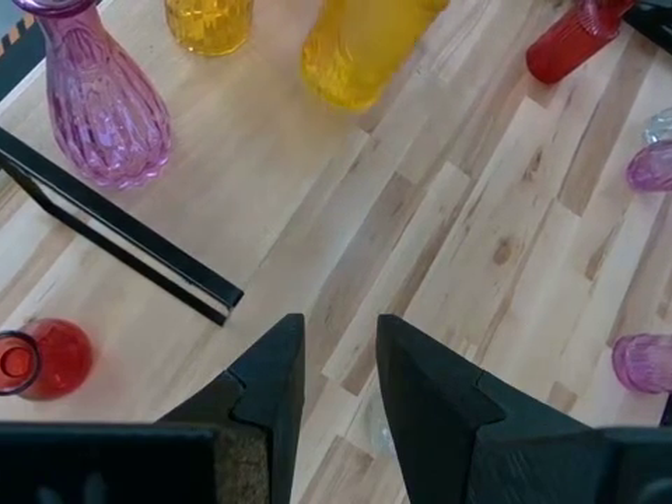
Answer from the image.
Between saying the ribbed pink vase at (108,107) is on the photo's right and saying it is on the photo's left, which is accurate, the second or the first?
The second

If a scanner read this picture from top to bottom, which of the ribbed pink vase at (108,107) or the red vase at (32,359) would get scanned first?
The ribbed pink vase

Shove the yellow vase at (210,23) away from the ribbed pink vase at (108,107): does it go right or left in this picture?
Right

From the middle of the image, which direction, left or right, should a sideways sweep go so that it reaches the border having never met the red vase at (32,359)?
Right

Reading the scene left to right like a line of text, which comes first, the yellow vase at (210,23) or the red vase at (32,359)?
The red vase

